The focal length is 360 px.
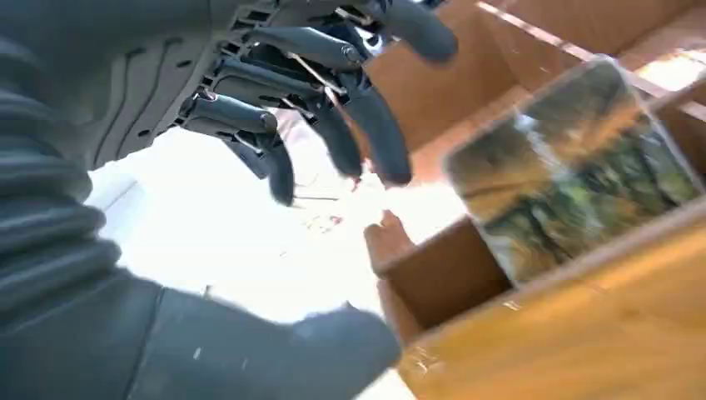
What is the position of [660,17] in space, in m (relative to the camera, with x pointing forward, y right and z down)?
(0.180, 0.152, -0.096)

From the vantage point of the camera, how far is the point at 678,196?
98mm

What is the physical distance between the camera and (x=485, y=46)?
0.223m

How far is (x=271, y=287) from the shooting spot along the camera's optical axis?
0.448 m

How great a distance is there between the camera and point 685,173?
9.7 cm

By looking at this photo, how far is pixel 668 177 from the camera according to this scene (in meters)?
0.098

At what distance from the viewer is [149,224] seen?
64.6cm

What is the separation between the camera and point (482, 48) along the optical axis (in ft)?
0.734

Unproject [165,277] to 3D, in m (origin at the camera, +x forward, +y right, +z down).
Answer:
(0.675, -0.372, 0.136)

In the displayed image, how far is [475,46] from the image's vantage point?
223 millimetres

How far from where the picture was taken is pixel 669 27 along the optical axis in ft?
0.575

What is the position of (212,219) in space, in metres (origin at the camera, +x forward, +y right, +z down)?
(0.432, -0.180, 0.016)
